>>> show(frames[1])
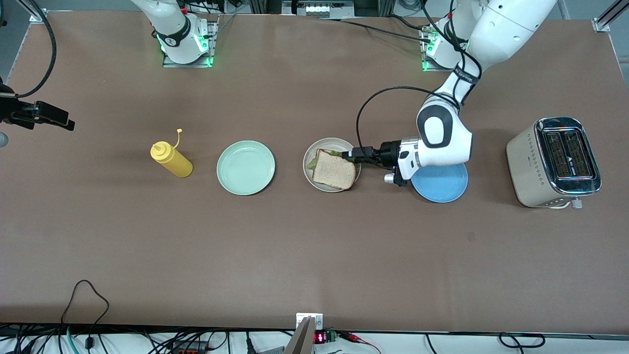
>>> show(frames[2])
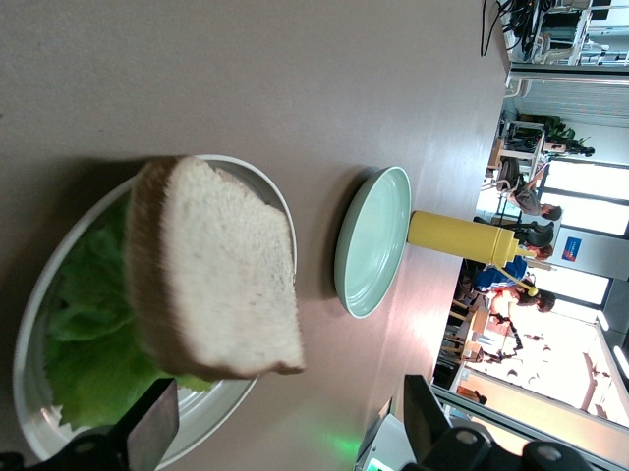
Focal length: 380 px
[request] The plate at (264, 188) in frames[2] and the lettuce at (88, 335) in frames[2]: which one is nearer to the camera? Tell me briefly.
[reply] The lettuce is closer.
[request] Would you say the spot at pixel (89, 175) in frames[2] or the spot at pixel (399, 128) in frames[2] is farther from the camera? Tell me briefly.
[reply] That would be the spot at pixel (399, 128) in frames[2].
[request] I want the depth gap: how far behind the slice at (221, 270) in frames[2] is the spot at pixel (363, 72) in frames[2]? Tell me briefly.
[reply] About 225 mm.
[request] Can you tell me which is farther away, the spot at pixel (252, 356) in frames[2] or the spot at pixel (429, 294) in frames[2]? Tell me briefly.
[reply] The spot at pixel (429, 294) in frames[2] is the more distant one.
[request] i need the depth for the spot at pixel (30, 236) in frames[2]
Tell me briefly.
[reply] Roughly 168 mm from the viewpoint.
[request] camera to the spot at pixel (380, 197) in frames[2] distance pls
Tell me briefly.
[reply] 498 mm from the camera.
